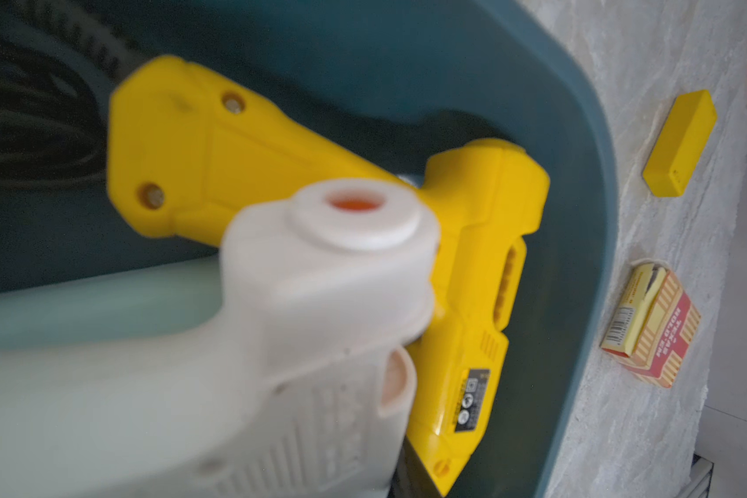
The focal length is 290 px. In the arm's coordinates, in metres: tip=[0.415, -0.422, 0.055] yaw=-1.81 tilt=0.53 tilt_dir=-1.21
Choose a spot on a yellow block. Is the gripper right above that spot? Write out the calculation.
Yellow block: pixel (692, 118)
Spot straight below the gripper: (308, 393)
Gap right in the picture ~ 0.259 m
Gap up in the picture ~ 0.127 m
Picture right, in the arm's axes = (cos(yaw), sin(yaw)) = (cos(-1.81), sin(-1.81)) = (-0.237, -0.972)
Picture up, in the arm's axes = (-sin(yaw), cos(yaw)) = (0.972, -0.237)
Move = gap right * picture right + gap up * picture up = 0.259 * (-0.237, -0.972) + 0.127 * (0.972, -0.237) = (0.062, -0.282) m
New position = tip + move = (0.415, -0.422) + (0.062, -0.282) = (0.477, -0.704) m
Distance to move = sqrt(0.062**2 + (-0.282)**2) = 0.289 m
Lined up (within 0.02 m)? 0.289 >= 0.02, so no
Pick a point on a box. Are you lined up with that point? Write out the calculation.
Box: pixel (654, 323)
Spot straight below the gripper: (308, 393)
Gap right in the picture ~ 0.267 m
Gap up in the picture ~ -0.006 m, ignoring height (the point only appears above the landing spot because of the viewpoint)
Picture right, in the arm's axes = (cos(yaw), sin(yaw)) = (cos(-1.81), sin(-1.81)) = (-0.237, -0.972)
Picture up, in the arm's axes = (-sin(yaw), cos(yaw)) = (0.972, -0.237)
Move = gap right * picture right + gap up * picture up = 0.267 * (-0.237, -0.972) + (-0.006) * (0.972, -0.237) = (-0.069, -0.258) m
New position = tip + move = (0.415, -0.422) + (-0.069, -0.258) = (0.346, -0.680) m
Distance to move = sqrt((-0.069)**2 + (-0.258)**2) = 0.267 m
Lined up (within 0.02 m)? 0.267 >= 0.02, so no
